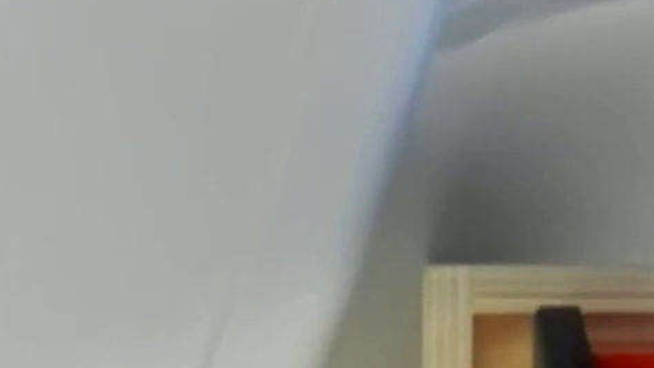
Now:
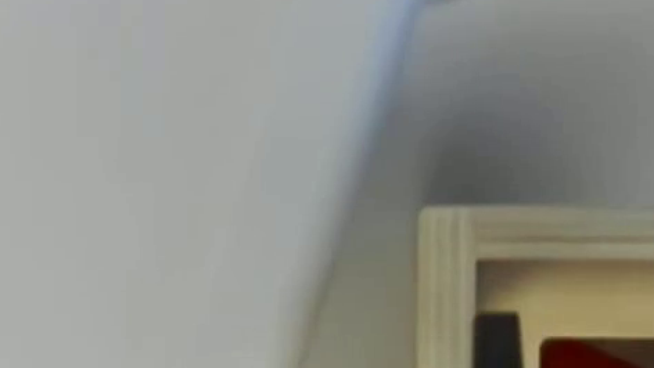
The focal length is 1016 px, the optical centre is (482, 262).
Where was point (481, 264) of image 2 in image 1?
[477, 318]
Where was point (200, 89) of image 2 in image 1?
[225, 149]
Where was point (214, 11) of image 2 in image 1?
[238, 78]
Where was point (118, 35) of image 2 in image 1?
[152, 99]
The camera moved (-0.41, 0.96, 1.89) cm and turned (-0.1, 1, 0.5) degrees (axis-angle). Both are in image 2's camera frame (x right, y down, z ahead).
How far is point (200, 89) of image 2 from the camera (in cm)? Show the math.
Same point in image 1: (225, 149)
Lens distortion: small
Corrected for the turn = (225, 149) rotated by (0.1, -1, -0.5) degrees = (205, 149)
Disparity in y = 149 - 89 = 60 px
Pixels from centre = 149 - 262 = -113 px
Depth = (focal length × move down - pixels from centre × move ahead) / disparity = (1016 × 0.96 - (-113) × 1.89) / 60 = (975.36 - (-213.57)) / 60 = 1188.93 / 60 = 19.8 cm
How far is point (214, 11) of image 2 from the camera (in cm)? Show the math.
Same point in image 1: (238, 78)
Lens distortion: small
Corrected for the turn = (238, 78) rotated by (0.1, -1, -0.5) degrees = (217, 78)
Disparity in y = 78 - 11 = 67 px
Pixels from centre = 78 - 262 = -184 px
Depth = (focal length × move down - pixels from centre × move ahead) / disparity = (1016 × 0.96 - (-184) × 1.89) / 67 = (975.36 - (-347.76)) / 67 = 1323.12 / 67 = 19.7 cm
